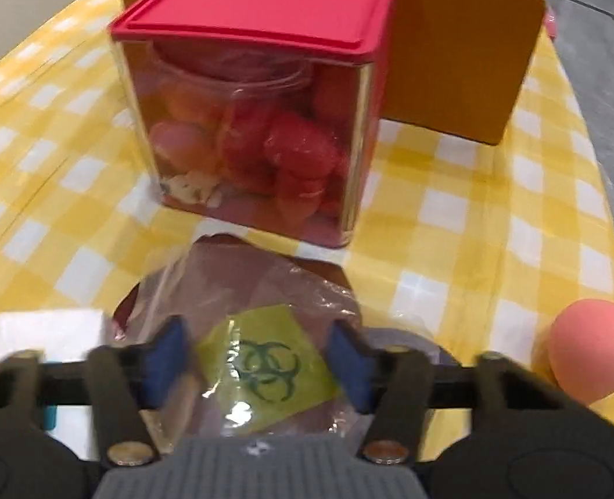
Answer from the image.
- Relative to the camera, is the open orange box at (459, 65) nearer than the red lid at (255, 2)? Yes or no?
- No.
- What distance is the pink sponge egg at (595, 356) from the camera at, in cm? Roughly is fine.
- Close to 16 centimeters.
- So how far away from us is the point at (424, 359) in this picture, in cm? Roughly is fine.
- Approximately 10 centimeters.
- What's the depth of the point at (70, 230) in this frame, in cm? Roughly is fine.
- 23 centimeters.
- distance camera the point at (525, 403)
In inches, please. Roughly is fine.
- 3 inches.
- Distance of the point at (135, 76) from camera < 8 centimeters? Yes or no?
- No.
